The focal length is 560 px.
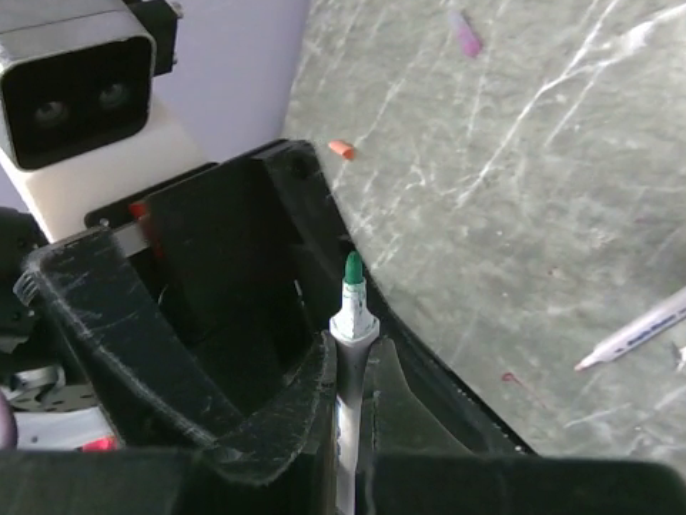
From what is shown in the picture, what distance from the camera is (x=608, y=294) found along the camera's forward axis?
328 millimetres

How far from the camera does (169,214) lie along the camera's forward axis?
0.17 metres

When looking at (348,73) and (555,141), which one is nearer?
(555,141)

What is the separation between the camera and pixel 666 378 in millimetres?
299

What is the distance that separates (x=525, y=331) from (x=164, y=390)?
11.44 inches

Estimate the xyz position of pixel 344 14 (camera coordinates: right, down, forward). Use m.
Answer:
(0.002, -0.240, 0.564)

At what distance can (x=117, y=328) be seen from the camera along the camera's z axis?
0.492ft

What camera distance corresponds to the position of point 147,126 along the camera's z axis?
187mm

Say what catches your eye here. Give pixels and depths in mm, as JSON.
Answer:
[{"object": "tabletop", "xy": [594, 113], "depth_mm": 338}, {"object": "green pen", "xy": [351, 315], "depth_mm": 137}]

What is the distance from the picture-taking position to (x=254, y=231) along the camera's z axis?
0.19 m

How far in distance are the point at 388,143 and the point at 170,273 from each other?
0.36 m

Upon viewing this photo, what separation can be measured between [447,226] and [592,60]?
0.522 feet

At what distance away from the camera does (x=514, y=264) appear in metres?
0.39

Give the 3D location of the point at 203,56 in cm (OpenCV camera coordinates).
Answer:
(-15.1, -21.8, 62.4)

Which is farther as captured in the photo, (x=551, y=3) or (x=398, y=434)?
(x=551, y=3)

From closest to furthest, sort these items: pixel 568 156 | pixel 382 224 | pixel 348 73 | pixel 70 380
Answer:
pixel 70 380 → pixel 568 156 → pixel 382 224 → pixel 348 73

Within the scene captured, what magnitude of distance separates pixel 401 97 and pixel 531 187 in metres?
0.17

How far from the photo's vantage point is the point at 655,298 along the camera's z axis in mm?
305
